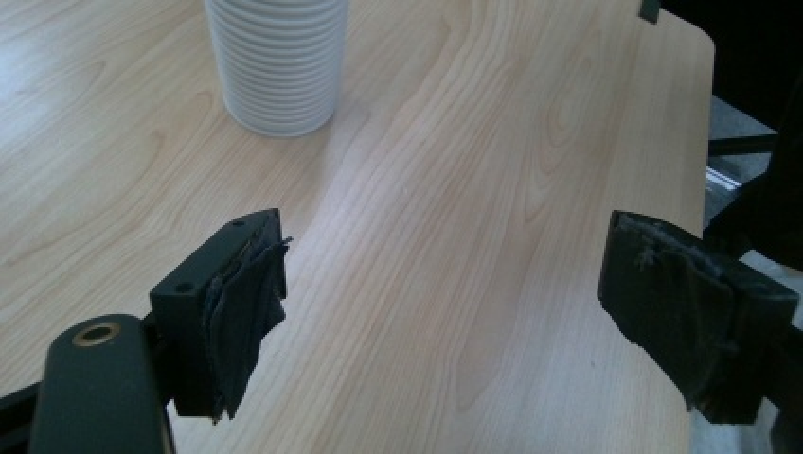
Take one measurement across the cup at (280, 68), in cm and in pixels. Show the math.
True span ≈ 6.7 cm
Edges: (218, 68), (339, 68)
Span in the image = 339 - 218 = 121 px
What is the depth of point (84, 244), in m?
0.204
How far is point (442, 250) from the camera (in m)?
0.248
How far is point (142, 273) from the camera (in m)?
0.204
